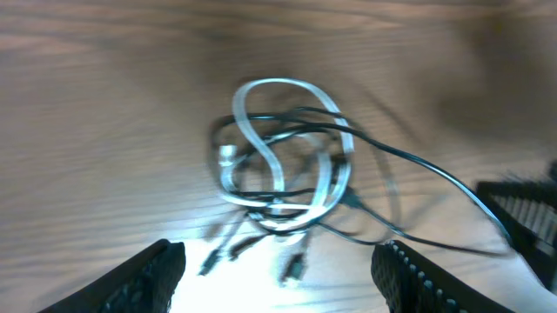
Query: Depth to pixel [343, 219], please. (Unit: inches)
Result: 11.1 inches
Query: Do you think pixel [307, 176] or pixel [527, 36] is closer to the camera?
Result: pixel [307, 176]
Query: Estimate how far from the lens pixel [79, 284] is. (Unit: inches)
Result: 9.2 inches
